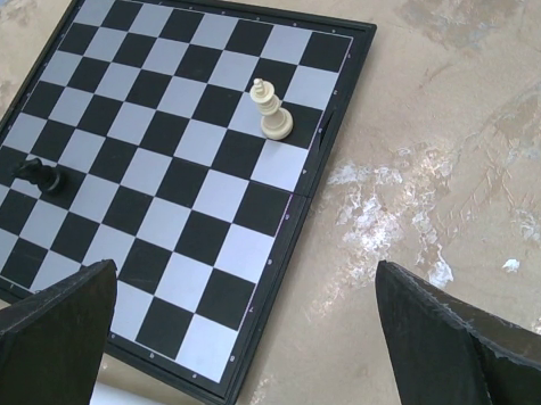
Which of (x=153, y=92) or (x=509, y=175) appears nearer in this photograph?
(x=509, y=175)

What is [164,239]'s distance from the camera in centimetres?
34.1

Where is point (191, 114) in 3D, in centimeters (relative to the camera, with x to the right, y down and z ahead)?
(-6.6, -7.4, 37.3)

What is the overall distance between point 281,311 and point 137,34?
0.290 metres

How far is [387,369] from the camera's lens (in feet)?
0.974

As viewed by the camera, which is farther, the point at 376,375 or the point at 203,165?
the point at 203,165

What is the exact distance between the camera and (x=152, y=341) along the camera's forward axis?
12.52 inches

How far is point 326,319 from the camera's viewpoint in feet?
1.036

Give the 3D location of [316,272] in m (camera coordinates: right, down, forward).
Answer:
(0.033, 0.051, 0.328)

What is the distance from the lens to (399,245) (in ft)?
1.053

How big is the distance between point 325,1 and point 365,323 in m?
0.287

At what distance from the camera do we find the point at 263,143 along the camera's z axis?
349mm

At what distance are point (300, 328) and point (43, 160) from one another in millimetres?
269

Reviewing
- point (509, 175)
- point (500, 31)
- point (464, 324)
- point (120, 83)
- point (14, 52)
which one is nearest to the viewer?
point (464, 324)

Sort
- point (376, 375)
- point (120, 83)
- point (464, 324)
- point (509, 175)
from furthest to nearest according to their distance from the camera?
point (120, 83) > point (509, 175) > point (376, 375) > point (464, 324)

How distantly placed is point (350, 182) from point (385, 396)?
0.502ft

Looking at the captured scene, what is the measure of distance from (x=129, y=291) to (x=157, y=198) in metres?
0.075

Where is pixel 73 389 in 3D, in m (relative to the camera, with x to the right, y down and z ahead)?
(-0.051, 0.048, 0.113)

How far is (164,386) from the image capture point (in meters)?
0.318

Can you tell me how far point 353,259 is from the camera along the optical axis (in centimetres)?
32.5

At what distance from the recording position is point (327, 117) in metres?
0.343

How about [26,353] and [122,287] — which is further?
[122,287]
